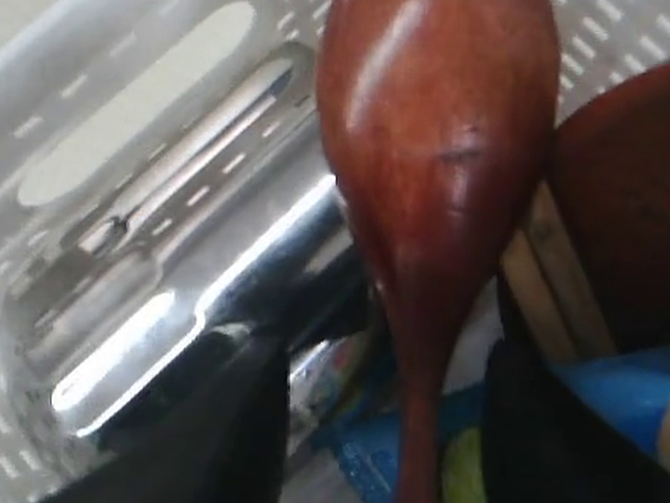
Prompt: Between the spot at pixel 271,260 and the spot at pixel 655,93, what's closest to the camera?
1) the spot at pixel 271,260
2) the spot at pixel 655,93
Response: 2) the spot at pixel 655,93

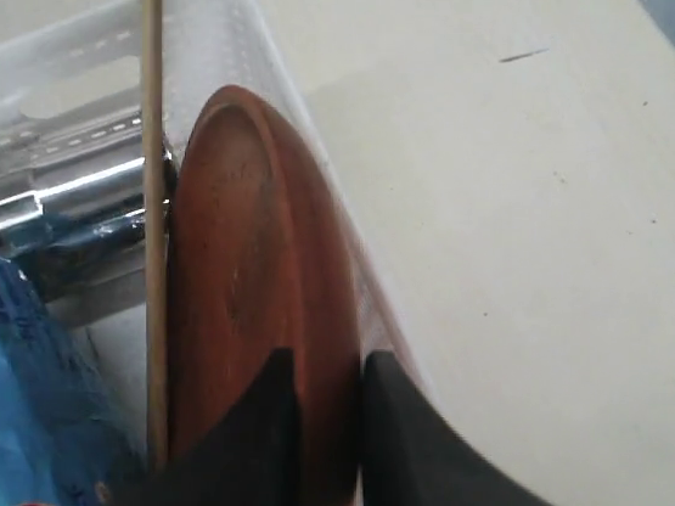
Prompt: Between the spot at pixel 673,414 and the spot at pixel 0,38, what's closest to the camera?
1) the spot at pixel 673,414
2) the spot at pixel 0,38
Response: 1) the spot at pixel 673,414

